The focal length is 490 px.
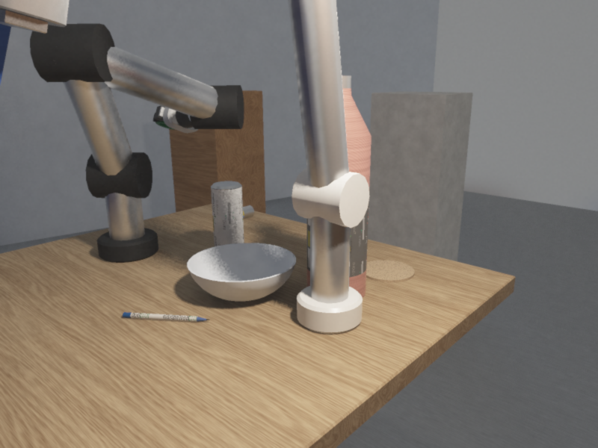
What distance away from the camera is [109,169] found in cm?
81.1

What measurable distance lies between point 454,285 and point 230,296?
34.3 centimetres

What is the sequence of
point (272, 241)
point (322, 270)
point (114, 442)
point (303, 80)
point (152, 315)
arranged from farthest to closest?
point (272, 241), point (152, 315), point (322, 270), point (303, 80), point (114, 442)

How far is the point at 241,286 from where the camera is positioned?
651mm

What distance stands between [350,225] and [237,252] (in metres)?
0.270

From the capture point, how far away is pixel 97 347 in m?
0.586

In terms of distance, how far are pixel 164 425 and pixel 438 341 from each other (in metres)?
0.333

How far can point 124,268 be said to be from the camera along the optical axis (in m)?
0.829

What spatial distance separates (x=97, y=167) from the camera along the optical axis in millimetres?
822

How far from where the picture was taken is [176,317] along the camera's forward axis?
0.645 meters

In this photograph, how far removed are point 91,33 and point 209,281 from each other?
0.373 m

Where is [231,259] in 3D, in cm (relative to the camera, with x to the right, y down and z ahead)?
(-11.0, 5.8, 79.0)

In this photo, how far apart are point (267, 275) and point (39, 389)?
1.162 ft

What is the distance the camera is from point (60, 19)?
0.817 feet

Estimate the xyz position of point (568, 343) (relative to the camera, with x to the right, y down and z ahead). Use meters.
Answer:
(1.268, 0.561, 2.294)

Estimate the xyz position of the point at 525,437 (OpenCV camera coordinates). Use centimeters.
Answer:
(78.8, 74.4, 169.5)

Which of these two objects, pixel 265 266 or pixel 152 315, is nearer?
pixel 152 315

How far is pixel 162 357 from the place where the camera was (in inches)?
22.21

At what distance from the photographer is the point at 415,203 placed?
2648mm

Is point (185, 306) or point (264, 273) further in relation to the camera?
point (264, 273)

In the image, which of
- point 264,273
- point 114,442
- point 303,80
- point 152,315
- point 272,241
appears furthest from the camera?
point 272,241

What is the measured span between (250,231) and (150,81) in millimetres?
376
